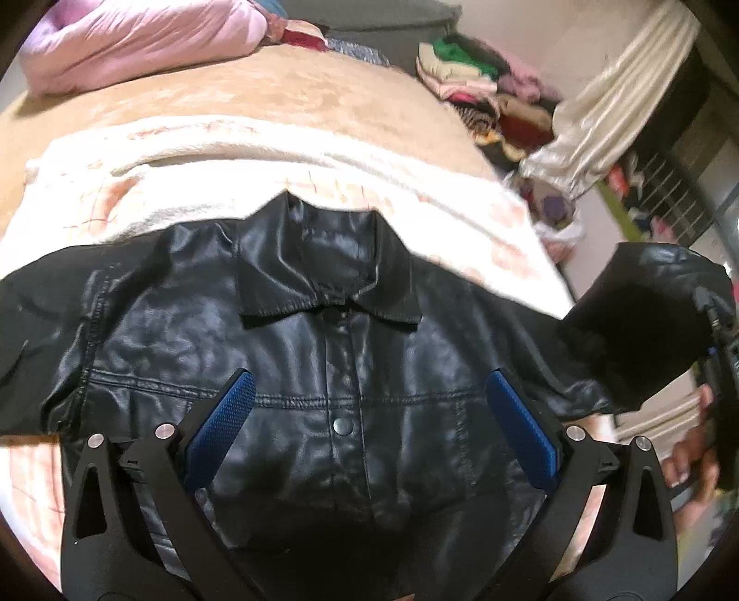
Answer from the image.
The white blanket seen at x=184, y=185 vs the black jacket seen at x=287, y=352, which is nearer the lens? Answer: black jacket
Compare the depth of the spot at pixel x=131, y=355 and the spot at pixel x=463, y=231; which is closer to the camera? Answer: spot at pixel x=131, y=355
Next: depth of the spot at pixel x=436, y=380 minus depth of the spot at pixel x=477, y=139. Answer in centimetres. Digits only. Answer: -101.8
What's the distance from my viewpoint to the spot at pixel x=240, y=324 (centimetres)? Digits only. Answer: 22.7
